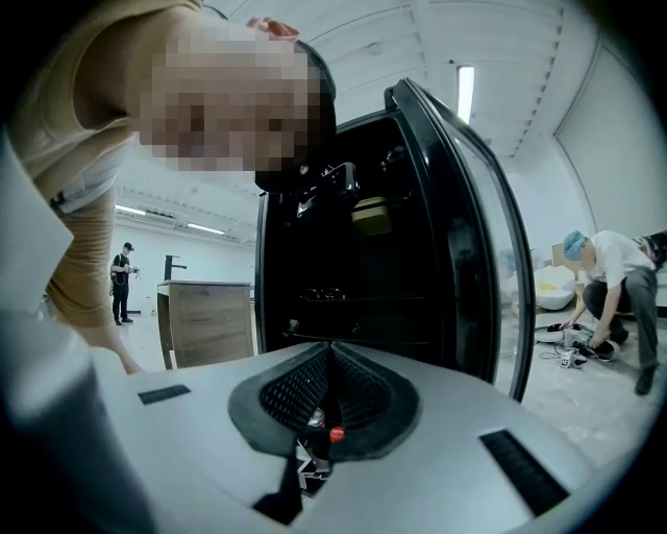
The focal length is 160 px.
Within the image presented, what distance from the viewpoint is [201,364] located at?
0.600 meters

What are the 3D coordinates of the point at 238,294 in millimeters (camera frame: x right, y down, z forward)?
(-585, 192, 878)

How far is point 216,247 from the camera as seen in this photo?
505.4 cm

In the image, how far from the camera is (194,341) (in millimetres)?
600

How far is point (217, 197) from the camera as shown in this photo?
3164 millimetres

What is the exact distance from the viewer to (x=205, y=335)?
663 millimetres

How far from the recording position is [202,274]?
4.496 m

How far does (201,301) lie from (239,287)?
0.248m

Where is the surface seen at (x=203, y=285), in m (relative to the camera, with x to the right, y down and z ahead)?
(-0.689, 0.116, 0.699)

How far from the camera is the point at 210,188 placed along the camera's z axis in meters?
2.779

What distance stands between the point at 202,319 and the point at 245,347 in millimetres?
335

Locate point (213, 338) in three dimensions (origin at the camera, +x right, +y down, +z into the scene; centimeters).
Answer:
(-65.9, 41.3, 69.5)

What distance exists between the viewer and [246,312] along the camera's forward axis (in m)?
0.913

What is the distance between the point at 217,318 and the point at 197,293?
0.590ft

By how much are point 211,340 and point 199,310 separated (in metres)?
0.180

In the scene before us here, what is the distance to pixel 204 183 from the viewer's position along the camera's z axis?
8.390 feet
